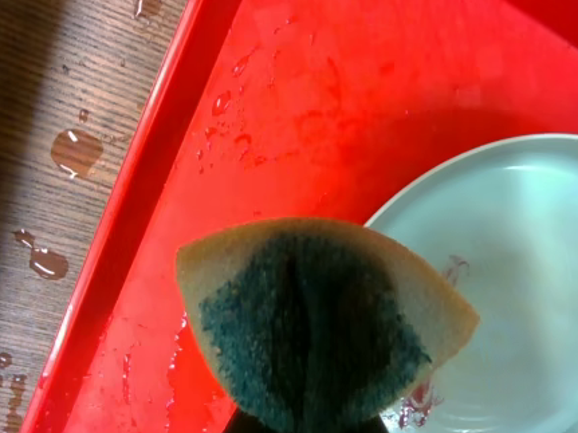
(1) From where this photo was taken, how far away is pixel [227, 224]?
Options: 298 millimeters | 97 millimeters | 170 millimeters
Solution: 170 millimeters
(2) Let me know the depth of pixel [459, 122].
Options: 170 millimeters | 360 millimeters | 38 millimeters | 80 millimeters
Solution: 170 millimeters
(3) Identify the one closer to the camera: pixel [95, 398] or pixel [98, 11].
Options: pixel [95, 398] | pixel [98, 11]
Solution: pixel [98, 11]
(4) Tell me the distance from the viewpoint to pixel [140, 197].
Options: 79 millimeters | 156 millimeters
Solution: 156 millimeters
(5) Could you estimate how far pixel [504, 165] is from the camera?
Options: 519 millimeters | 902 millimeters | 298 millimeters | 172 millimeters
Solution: 172 millimeters
